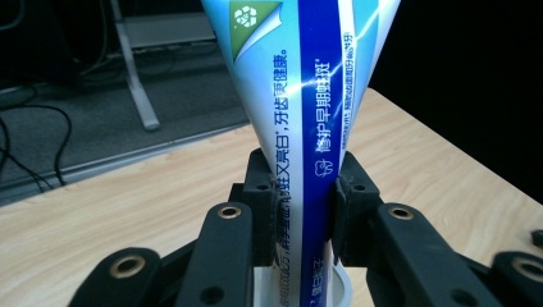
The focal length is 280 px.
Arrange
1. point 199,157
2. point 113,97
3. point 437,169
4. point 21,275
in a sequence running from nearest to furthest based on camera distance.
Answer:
point 21,275 < point 199,157 < point 437,169 < point 113,97

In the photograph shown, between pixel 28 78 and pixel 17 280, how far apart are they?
1657mm

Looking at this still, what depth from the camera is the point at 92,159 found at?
3.956 feet

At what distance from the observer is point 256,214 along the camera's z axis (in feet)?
0.26

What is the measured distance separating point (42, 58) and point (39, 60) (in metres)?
0.04

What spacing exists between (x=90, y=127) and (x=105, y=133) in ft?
0.30

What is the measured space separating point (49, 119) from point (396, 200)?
1.57 m

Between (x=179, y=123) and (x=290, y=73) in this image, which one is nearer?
(x=290, y=73)

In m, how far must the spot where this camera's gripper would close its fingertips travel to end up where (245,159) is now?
0.33

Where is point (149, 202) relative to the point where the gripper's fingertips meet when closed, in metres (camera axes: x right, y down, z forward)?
(-0.170, 0.057, 0.250)

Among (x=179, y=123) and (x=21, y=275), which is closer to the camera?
(x=21, y=275)

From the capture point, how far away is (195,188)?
0.39 meters

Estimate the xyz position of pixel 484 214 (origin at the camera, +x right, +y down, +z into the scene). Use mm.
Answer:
(321, 91, 416)

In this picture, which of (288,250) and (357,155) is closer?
(288,250)

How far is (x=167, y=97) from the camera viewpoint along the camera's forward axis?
155.8 centimetres

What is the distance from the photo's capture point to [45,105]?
139.6cm

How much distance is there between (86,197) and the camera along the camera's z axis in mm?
358

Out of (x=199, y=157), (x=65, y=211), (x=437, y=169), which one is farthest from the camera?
(x=437, y=169)

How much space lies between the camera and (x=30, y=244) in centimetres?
30.9

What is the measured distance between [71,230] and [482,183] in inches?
23.88

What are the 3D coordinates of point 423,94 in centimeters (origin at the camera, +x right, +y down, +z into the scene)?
(52.5, -20.8, 95.8)

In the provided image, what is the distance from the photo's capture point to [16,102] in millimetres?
1379

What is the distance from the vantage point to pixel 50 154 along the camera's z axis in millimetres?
1194

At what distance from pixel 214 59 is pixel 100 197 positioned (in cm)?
172.4

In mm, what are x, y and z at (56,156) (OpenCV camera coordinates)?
(-927, 12, 1189)

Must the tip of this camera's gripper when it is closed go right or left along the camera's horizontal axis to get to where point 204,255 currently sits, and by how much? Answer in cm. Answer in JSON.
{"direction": "left", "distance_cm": 2.3}

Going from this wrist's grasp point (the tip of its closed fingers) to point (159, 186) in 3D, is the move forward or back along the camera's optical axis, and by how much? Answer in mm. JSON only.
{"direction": "forward", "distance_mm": 270}
